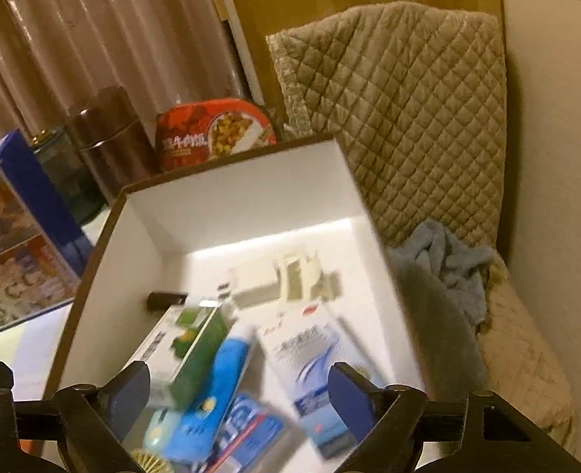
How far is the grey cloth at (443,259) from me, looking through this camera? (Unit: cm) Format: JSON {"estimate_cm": 64.8}
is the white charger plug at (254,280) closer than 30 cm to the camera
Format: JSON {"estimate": false}
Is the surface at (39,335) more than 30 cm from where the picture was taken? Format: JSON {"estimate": true}
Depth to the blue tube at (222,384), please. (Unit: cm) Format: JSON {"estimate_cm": 29.4}
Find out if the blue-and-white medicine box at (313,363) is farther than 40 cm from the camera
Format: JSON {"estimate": false}
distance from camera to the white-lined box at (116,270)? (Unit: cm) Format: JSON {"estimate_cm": 35.5}
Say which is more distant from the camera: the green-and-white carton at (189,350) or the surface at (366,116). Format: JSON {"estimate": "surface at (366,116)"}
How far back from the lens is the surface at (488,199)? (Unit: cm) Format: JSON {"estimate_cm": 71.5}
